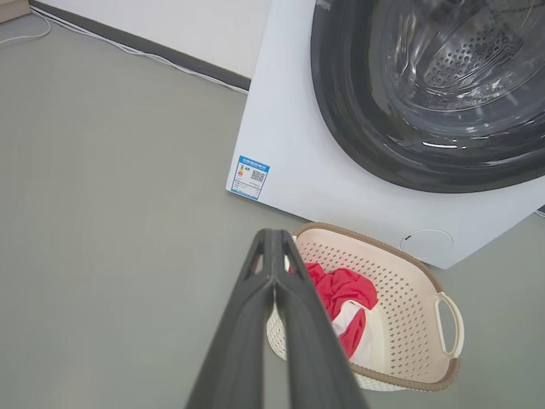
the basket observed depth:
46.4 cm
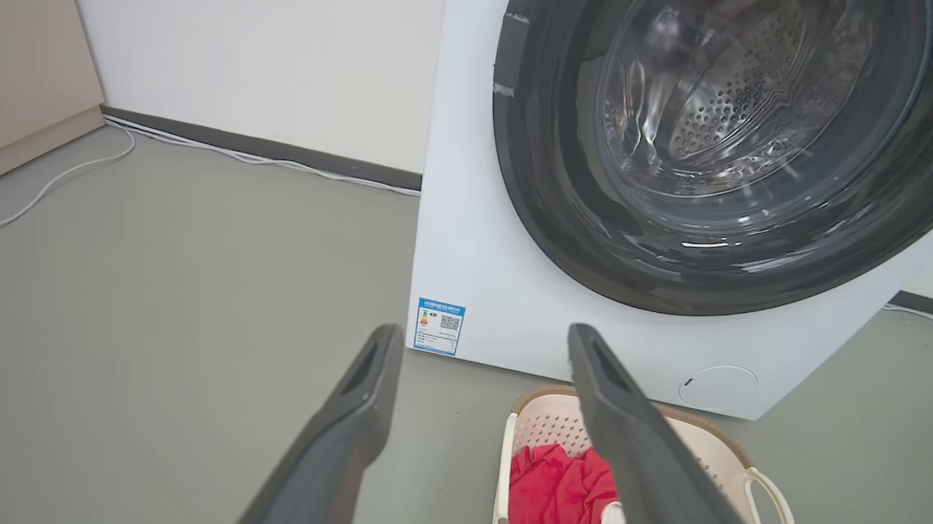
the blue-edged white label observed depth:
60.8 cm
